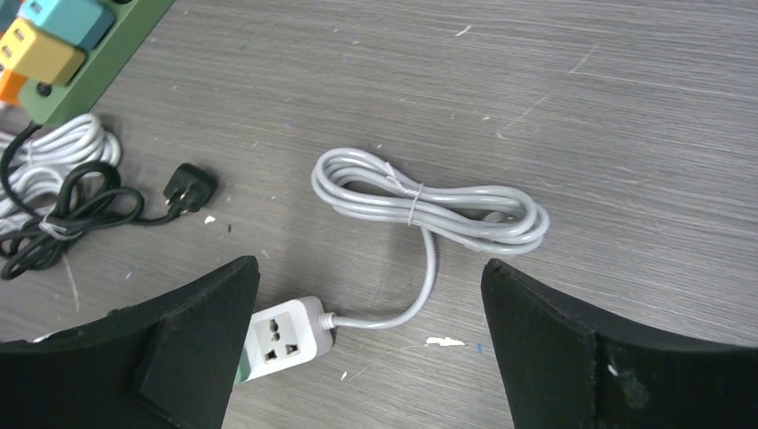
[request] If I stand where the camera is, which way do I move my hand to go from the black plug at (193,185) to the green power strip, left or right?
[reply] left
[request] Seen through the front of a slide of this image, which side holds the black plug at (193,185), right or left?
[reply] left
[request] If the photo were a map with north at the top, would the green power strip be north of the teal plug at (77,20)?
[reply] no
[request] If we cropped this photo down to only its left half, would the green power strip still be in it?
[reply] yes
